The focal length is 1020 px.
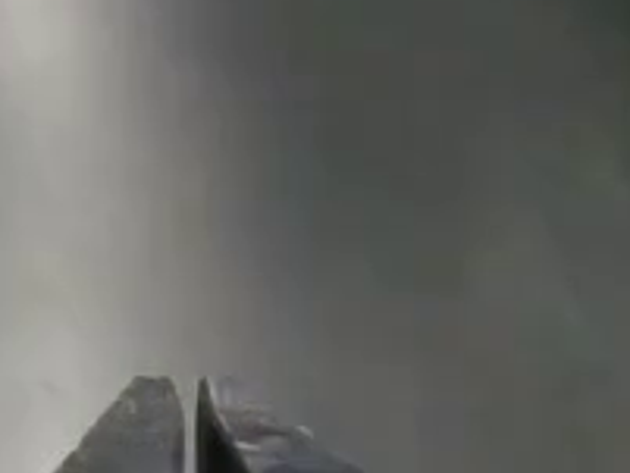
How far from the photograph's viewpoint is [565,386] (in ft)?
0.642

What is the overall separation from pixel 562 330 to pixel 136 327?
79 millimetres

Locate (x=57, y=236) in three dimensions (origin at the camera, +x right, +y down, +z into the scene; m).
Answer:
(-0.053, 0.000, 0.206)

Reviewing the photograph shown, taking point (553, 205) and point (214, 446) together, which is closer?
point (214, 446)

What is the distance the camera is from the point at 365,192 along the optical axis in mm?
210

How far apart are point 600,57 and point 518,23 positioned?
0.057ft

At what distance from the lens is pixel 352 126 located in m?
0.216

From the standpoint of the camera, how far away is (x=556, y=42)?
224mm

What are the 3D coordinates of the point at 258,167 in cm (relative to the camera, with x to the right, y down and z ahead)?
(-1.2, -1.4, 21.2)

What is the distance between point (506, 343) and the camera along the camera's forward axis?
0.199m

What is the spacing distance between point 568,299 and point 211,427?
123 mm

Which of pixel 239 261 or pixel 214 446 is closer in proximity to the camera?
pixel 214 446

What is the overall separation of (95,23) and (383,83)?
6.5 centimetres

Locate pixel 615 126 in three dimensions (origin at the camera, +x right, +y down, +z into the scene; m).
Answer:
(0.057, -0.021, 0.216)

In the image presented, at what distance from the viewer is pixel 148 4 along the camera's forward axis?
0.749ft

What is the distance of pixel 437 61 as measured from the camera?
0.730ft

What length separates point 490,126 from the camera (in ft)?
0.709

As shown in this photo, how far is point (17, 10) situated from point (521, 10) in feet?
0.361

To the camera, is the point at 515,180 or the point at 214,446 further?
the point at 515,180

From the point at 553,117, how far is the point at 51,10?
110mm

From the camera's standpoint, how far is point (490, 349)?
0.198m
